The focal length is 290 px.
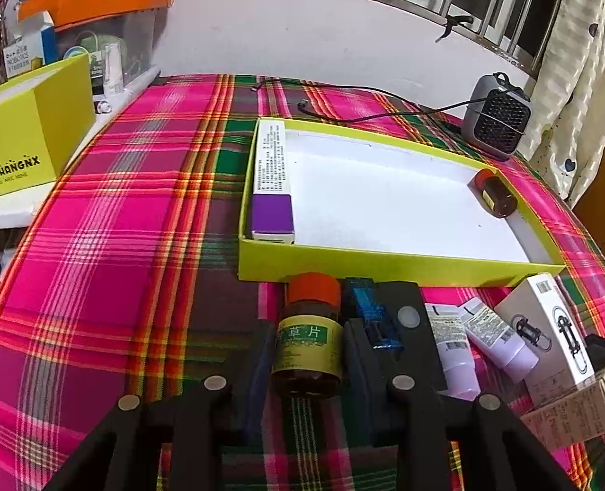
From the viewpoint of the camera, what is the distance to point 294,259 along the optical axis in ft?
0.49

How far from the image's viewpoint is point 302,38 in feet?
1.72

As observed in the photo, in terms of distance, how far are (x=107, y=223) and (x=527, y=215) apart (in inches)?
15.07

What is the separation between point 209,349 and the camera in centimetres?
13.5

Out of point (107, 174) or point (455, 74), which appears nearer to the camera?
point (107, 174)

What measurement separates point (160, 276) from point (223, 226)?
5.6 centimetres

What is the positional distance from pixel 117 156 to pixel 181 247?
0.14m

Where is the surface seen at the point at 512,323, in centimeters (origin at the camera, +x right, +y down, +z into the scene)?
(14.7, 5.4, 16.0)

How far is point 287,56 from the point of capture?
1.812ft

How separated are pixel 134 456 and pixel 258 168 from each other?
0.16 metres

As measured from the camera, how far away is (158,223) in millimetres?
183

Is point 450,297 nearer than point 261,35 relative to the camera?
Yes

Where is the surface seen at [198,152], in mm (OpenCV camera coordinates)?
(-97, -86, 247)

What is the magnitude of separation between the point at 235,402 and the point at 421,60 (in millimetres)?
793

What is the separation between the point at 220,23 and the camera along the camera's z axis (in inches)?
18.44

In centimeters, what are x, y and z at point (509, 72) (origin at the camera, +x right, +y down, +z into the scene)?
(62.9, -53.8, 59.9)

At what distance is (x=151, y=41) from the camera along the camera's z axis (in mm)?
418

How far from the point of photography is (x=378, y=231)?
0.21 m

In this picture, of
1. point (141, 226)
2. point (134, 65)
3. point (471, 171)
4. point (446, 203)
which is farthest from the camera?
point (134, 65)

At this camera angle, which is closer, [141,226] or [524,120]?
[141,226]

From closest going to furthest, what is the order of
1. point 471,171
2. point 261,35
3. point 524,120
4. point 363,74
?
point 471,171 → point 524,120 → point 261,35 → point 363,74

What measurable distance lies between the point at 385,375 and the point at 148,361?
11.3cm

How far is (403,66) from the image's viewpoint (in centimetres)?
59.3
